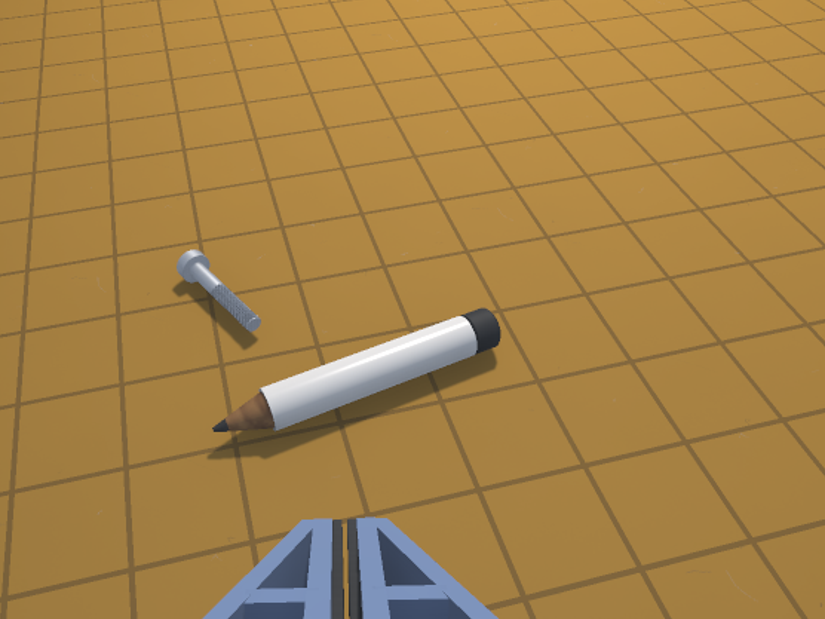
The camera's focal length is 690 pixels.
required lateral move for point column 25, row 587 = left
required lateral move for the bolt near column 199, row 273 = left
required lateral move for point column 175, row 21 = left
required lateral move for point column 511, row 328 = right
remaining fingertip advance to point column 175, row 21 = 35cm
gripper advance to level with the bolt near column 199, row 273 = 16cm
